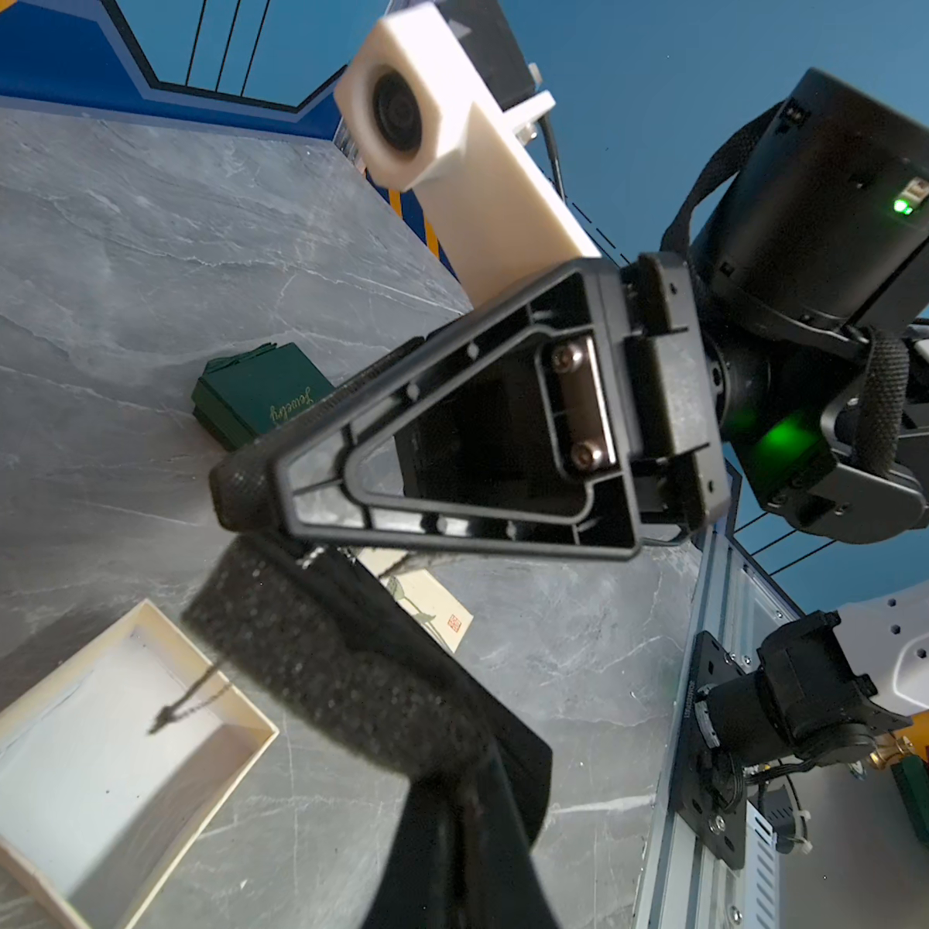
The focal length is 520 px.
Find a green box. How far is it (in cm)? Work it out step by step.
Position in the image: (252, 389)
Edges: (198, 418), (306, 357)
Span in pixels = sqrt((306 - 198)^2 + (418 - 357)^2) = 124 px
Actual span: about 8.5 cm
Distance = focal length * actual span / span in pixels = 520 * 8.5 / 124 = 35.6 cm
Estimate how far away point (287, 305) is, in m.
0.465
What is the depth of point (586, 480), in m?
0.118
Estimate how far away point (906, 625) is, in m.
0.351
